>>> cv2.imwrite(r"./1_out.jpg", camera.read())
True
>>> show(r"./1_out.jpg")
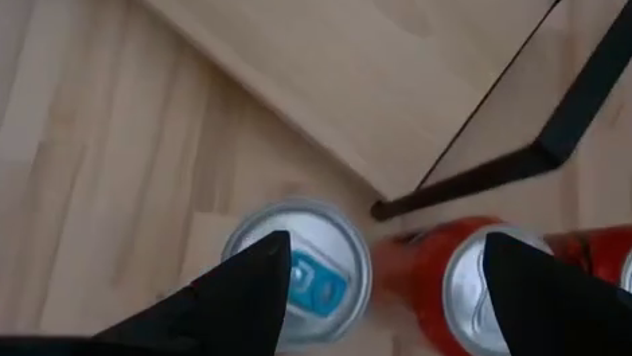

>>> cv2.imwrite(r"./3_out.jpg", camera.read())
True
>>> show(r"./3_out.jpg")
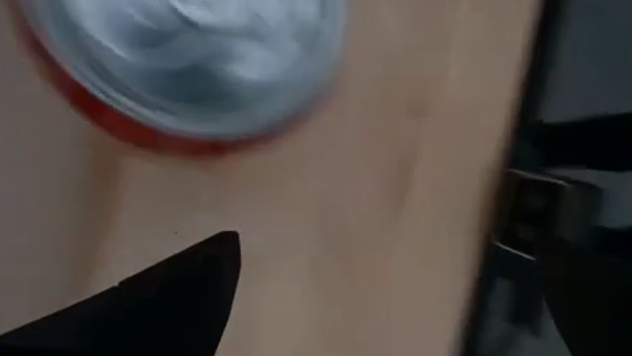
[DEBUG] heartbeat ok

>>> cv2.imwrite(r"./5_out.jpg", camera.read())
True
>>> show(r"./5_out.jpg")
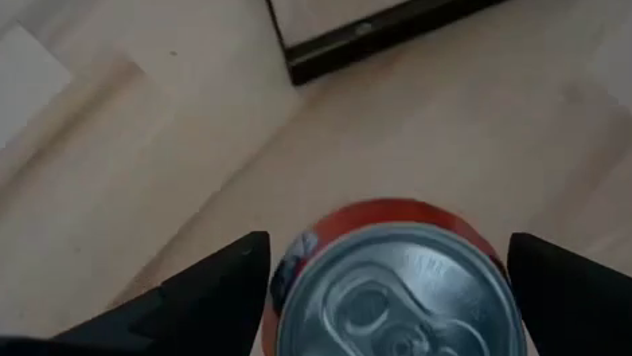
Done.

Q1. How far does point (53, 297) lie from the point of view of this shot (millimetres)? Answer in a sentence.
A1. Relative to the camera, point (53, 297) sits at a depth of 217 mm.

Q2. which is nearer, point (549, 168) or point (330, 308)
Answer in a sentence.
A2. Of point (549, 168) and point (330, 308), the lower depth value goes to point (330, 308).

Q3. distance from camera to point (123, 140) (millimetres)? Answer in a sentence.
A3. The depth of point (123, 140) is 223 mm.

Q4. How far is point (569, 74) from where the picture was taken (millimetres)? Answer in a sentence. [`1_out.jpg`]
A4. Looking through the camera, point (569, 74) is about 331 mm away.

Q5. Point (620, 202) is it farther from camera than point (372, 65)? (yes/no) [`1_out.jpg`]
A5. yes

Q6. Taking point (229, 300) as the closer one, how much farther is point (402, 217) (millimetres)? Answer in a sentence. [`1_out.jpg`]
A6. Along the viewing axis, point (402, 217) lies beyond point (229, 300) by 217 mm.

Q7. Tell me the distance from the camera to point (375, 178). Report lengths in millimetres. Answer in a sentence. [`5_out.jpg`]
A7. The camera is separated from point (375, 178) by 216 mm.

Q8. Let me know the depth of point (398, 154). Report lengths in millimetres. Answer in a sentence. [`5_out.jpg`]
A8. Seen from the camera, point (398, 154) lies at a depth of 217 mm.

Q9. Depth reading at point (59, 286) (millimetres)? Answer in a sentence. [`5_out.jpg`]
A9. Relative to the camera, point (59, 286) sits at a depth of 217 mm.

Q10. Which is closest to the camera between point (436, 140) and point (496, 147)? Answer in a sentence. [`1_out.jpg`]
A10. From the camera's viewpoint, the closer of point (436, 140) and point (496, 147) is point (436, 140).

